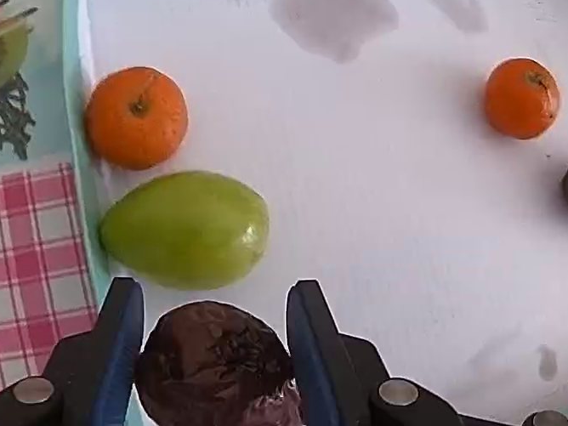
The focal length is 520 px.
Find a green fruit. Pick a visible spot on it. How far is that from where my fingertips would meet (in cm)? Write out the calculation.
Where the fingertips would meet: pixel (207, 290), depth ≈ 13.1 cm
Green fruit: pixel (185, 229), depth ≈ 15.7 cm
Forward = object depth - fingertip depth = 15.7 - 13.1 = 2.6 cm
Right of the fingertips ≈ -0.7 cm
Down from the fingertips ≈ -1.2 cm
Straight-line distance = sqrt(forward^2 + right^2 + down^2) = sqrt(2.6^2 + (-0.7)^2 + (-1.2)^2) = 2.9 cm
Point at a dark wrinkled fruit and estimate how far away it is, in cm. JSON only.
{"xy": [222, 379], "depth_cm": 9.8}
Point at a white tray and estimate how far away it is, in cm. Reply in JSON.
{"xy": [371, 152], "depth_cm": 20.2}
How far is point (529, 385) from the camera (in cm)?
17.6
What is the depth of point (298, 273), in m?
0.185
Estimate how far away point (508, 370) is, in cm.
17.8
